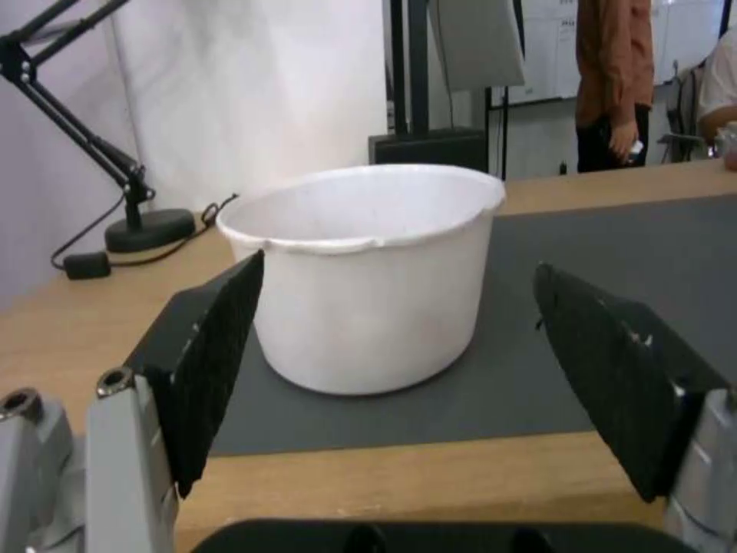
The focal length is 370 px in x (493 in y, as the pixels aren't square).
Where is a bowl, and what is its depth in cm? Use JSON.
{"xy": [368, 269], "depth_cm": 21.8}
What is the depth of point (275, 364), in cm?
28.7
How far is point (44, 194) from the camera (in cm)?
73.5
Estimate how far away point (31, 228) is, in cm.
73.7
